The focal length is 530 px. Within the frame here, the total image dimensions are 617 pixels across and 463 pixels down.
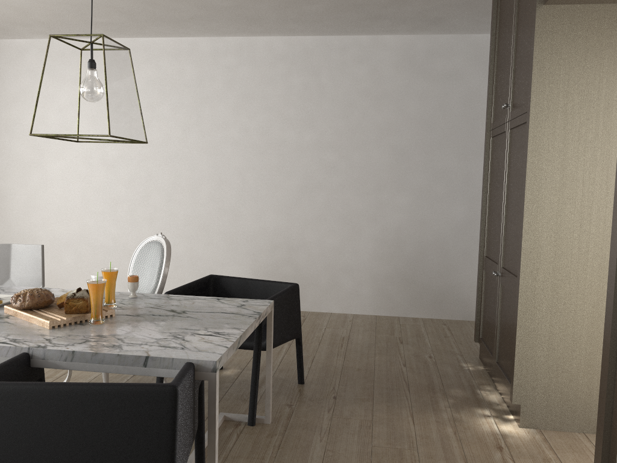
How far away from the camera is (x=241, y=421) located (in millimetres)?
2513

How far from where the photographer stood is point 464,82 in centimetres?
439

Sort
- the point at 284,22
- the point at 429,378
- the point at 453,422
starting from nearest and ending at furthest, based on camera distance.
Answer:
1. the point at 453,422
2. the point at 429,378
3. the point at 284,22

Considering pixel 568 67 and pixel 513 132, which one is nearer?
pixel 568 67

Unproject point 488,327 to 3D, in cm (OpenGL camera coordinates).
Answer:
(110, -58, -324)

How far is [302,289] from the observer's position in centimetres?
472

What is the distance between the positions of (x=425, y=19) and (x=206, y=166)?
2180 mm

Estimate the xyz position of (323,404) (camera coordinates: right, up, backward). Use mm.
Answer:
(79, -885, -2730)

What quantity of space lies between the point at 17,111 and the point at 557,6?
459 cm

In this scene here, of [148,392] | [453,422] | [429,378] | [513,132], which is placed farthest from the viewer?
[429,378]

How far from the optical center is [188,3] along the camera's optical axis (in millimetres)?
3783

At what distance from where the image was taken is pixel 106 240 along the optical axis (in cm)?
493

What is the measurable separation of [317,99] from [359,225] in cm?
113

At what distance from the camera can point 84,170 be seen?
491cm

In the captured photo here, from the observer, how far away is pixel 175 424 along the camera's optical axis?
4.51 feet

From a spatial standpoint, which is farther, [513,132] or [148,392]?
[513,132]

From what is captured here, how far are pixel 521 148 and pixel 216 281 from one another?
5.80ft

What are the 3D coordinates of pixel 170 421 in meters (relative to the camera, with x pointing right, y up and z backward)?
(-0.36, -0.49, -1.37)

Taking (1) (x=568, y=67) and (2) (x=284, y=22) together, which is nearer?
(1) (x=568, y=67)

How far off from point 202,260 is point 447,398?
268 centimetres

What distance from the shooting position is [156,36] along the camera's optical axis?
4673 mm

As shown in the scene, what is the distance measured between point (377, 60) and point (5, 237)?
3.80 m

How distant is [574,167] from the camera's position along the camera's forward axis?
239 cm
